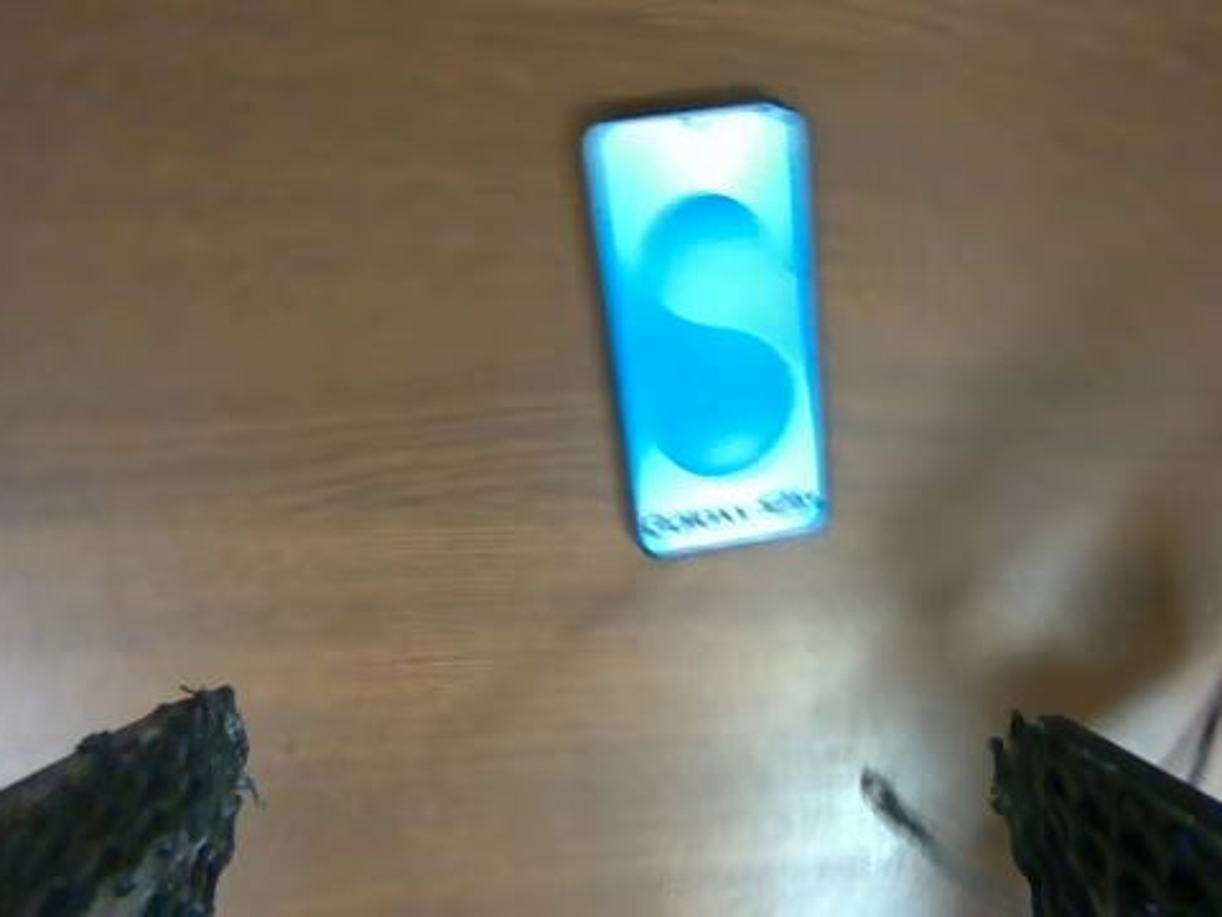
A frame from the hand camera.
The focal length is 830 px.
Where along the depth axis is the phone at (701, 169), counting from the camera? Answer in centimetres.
28.7 cm.
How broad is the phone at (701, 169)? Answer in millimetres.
78 mm.
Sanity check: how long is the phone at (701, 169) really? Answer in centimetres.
16.0 cm.
